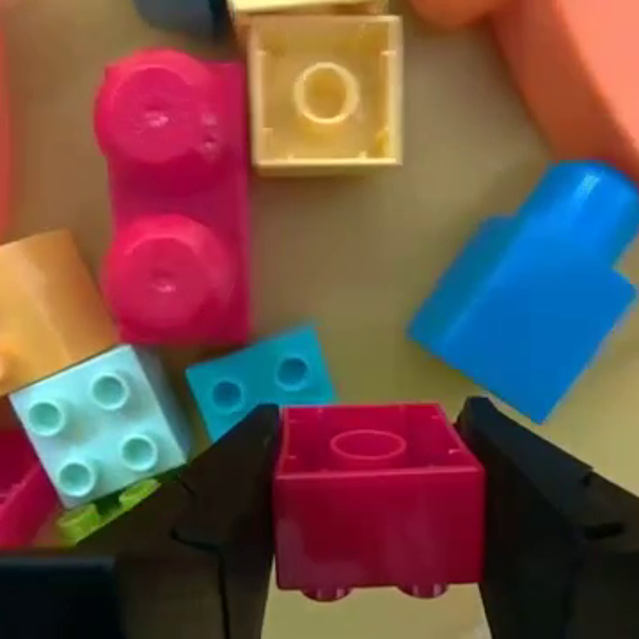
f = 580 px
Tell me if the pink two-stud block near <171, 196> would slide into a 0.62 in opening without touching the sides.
Nope
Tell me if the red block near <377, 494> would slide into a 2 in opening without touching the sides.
Yep
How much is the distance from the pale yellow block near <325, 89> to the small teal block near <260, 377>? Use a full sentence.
In the real scene, the pale yellow block near <325, 89> and the small teal block near <260, 377> are separated by 2.6 in, point to point.
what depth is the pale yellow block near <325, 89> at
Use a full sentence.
The distance from the camera to the pale yellow block near <325, 89> is 4.9 in.
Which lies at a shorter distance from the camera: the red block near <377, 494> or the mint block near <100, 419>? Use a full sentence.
Between the red block near <377, 494> and the mint block near <100, 419>, the one closer to the camera is the red block.
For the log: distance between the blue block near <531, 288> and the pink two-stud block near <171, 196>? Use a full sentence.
A string stretched from the blue block near <531, 288> to the pink two-stud block near <171, 196> would measure 3.1 in.
